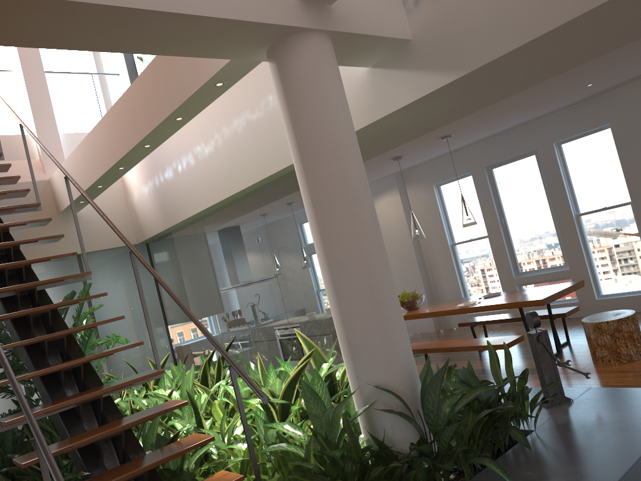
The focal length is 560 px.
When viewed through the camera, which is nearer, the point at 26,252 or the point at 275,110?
the point at 275,110

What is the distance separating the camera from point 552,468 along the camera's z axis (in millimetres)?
2505

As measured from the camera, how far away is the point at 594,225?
718 cm

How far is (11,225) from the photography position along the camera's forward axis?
3.91m

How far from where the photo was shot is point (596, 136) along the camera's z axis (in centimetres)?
703

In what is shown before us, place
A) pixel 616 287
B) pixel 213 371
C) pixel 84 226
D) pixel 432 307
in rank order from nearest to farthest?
1. pixel 213 371
2. pixel 84 226
3. pixel 432 307
4. pixel 616 287

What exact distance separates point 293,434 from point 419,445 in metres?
0.59

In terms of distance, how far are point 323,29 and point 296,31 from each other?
0.46ft

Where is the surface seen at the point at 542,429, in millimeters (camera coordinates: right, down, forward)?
(1191, 1013, 2980)

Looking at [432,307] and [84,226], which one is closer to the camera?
[84,226]

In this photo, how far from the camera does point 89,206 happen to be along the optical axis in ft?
19.8

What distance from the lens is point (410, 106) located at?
316cm

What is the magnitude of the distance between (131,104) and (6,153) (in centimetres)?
260

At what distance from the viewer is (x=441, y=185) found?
891 centimetres

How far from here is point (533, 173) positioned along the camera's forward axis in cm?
769

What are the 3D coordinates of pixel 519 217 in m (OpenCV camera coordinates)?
(2.85, -0.34, 7.95)

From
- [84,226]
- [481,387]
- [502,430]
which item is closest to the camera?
[481,387]

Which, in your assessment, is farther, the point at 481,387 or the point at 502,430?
the point at 502,430

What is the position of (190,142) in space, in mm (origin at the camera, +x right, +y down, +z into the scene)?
(-1169, -882, 4997)

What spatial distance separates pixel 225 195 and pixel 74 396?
228 centimetres

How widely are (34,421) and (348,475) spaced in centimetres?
120

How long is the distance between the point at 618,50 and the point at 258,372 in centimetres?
377

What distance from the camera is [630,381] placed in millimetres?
4479
